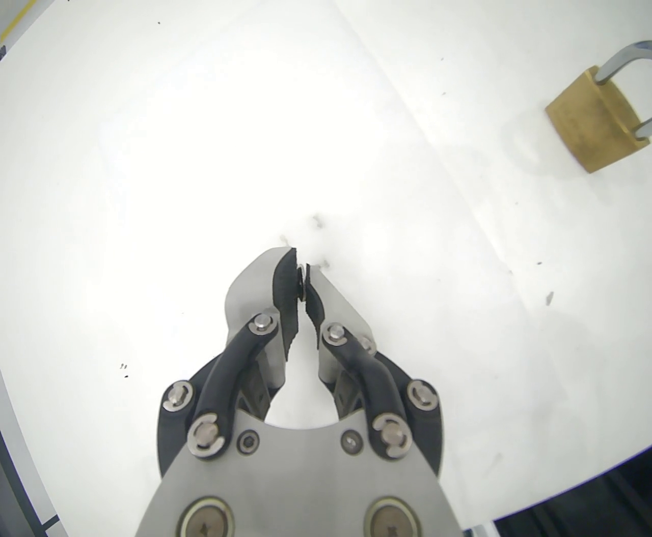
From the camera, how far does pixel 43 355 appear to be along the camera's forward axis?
0.631 ft

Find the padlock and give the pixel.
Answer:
[593,121]

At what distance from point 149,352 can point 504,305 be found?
0.230 meters

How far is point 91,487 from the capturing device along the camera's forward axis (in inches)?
6.99

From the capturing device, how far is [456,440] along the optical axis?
0.131 m

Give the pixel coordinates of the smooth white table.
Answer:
[203,151]

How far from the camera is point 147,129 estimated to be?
0.177 m

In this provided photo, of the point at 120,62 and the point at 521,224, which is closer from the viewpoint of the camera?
the point at 521,224

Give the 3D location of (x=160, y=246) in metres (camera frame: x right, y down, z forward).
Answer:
(-0.106, -0.018, 0.172)

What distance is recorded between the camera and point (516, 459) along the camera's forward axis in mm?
126

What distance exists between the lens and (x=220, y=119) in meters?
0.165

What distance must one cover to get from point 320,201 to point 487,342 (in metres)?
0.125

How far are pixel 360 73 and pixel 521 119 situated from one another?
0.098m

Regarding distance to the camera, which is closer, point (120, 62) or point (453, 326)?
point (453, 326)

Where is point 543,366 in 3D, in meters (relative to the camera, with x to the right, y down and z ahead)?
(0.129, 0.053, 0.125)

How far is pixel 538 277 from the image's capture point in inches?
5.00

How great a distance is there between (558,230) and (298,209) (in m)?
0.147

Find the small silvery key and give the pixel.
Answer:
(301, 284)

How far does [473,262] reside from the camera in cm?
13.3
